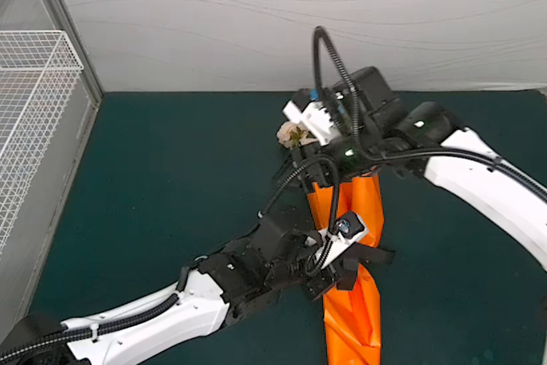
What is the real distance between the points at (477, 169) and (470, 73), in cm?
77.7
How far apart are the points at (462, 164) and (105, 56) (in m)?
0.953
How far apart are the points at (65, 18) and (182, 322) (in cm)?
81.8
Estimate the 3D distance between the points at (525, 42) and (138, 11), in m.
0.906
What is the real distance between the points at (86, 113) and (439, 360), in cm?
99.0
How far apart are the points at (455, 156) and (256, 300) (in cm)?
30.0
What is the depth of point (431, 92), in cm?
124.2
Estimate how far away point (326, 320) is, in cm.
78.8
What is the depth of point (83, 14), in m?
1.077
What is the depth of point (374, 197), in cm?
93.6
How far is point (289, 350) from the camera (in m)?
0.839
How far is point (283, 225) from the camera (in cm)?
62.2
